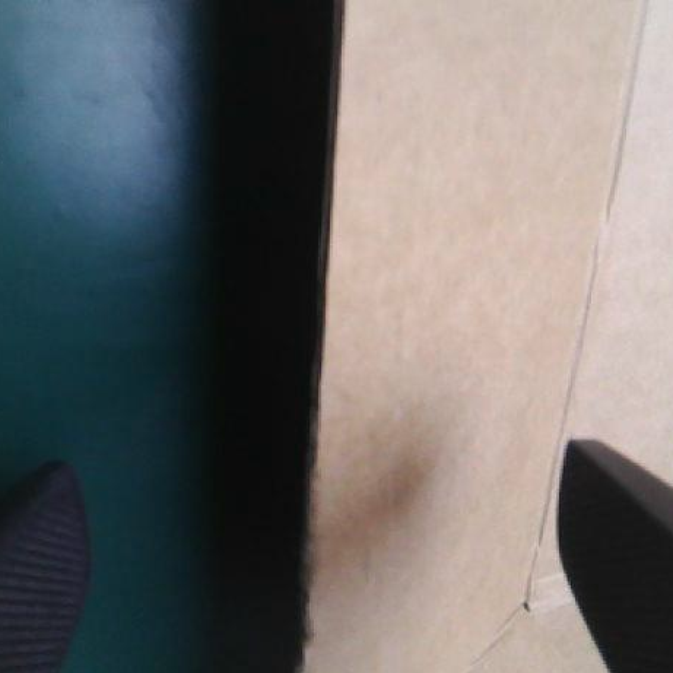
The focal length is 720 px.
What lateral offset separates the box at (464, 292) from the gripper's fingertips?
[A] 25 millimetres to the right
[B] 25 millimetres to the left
A
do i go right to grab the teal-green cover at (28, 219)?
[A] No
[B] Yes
A
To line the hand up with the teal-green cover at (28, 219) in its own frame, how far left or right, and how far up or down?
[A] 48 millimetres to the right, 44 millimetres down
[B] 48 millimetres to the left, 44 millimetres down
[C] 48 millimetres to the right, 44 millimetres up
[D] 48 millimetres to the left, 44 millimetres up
D
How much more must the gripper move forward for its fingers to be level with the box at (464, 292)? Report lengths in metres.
0.016 metres
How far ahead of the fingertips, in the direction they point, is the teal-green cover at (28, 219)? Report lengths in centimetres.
1.7 centimetres
